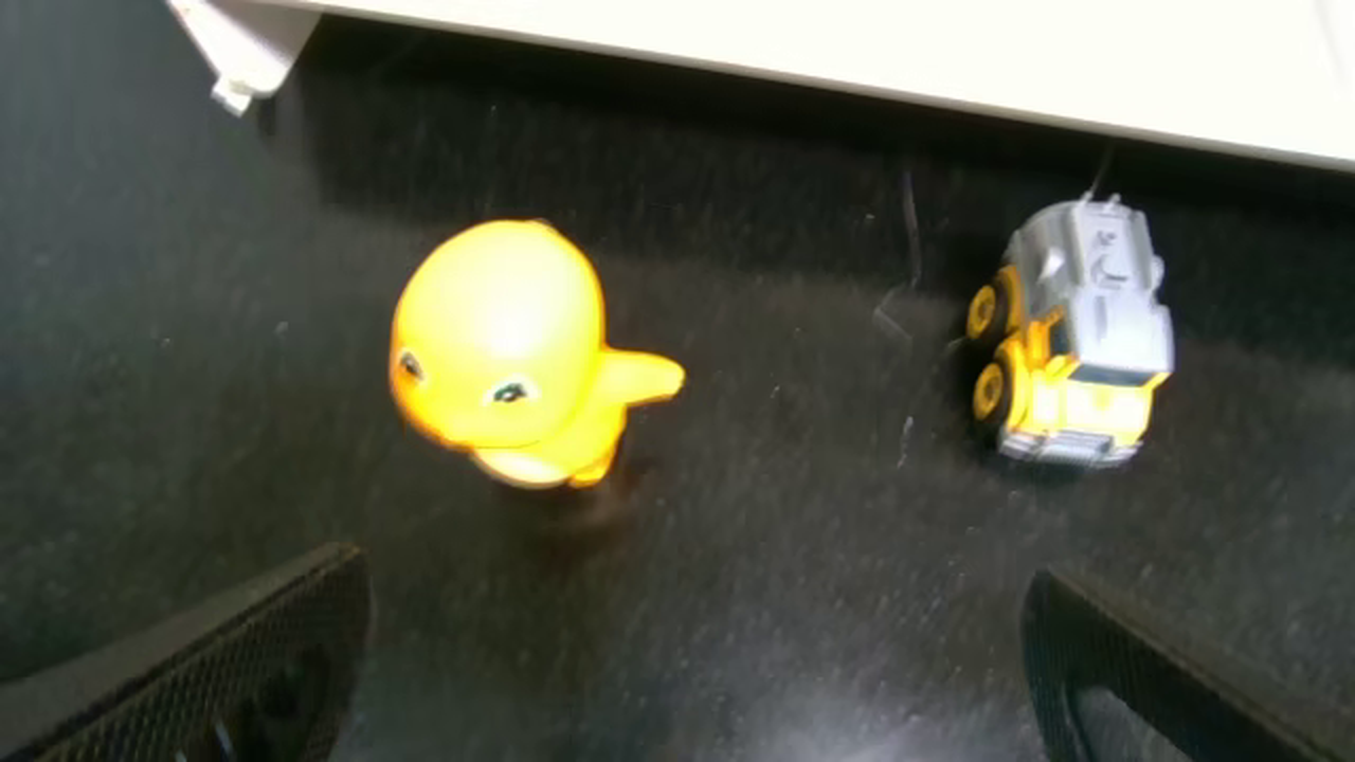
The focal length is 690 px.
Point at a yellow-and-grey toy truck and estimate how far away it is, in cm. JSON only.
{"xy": [1074, 337], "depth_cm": 26.9}
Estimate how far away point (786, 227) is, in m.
0.370
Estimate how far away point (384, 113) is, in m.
0.399
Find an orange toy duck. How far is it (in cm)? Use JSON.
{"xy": [519, 354], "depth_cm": 18.6}
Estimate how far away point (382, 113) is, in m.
0.399
